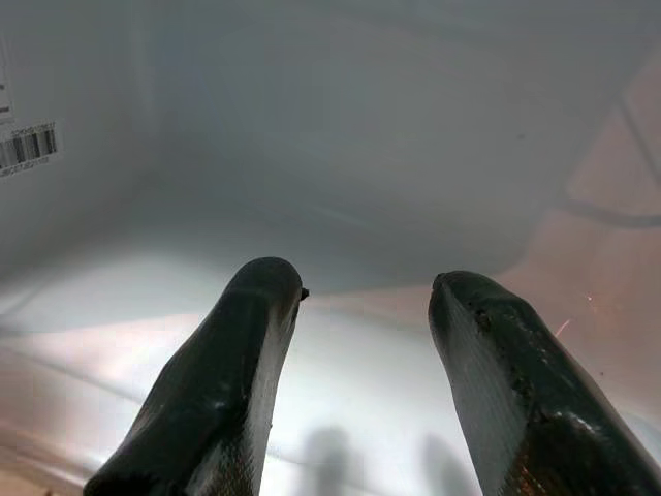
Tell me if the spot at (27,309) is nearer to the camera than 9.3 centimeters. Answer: No.
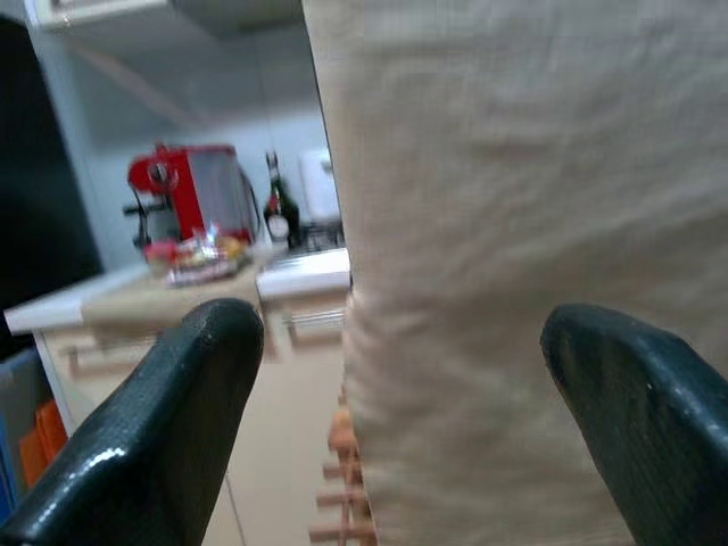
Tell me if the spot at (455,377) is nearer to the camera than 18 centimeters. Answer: No.
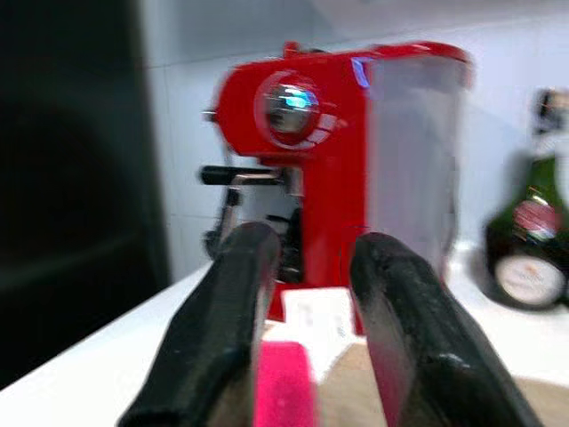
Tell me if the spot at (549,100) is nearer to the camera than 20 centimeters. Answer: No.
